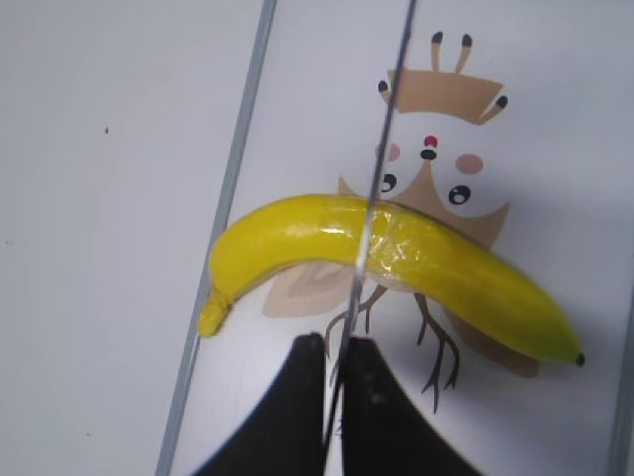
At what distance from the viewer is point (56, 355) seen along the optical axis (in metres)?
0.329

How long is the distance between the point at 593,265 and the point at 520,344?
0.199 feet

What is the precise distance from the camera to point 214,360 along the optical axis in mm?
302

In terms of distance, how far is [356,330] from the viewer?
0.290m

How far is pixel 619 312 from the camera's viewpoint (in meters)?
0.268

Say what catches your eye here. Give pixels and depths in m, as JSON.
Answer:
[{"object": "banana", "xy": [457, 273], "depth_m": 0.252}]

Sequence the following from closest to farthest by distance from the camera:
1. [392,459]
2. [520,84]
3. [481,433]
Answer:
[392,459]
[481,433]
[520,84]

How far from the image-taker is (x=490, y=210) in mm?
286

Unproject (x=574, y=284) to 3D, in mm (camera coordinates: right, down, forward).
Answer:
(125, 23, 273)

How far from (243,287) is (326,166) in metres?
0.080

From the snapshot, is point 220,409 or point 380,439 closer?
point 380,439

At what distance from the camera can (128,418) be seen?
0.314 m

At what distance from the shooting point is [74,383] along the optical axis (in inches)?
12.75

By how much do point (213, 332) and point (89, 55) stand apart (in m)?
0.196

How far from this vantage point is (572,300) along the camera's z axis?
10.73 inches

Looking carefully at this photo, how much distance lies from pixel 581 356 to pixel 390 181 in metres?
0.124

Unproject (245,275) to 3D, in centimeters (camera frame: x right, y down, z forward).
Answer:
(-3.6, 1.9, 28.3)

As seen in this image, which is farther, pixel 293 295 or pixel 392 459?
pixel 293 295
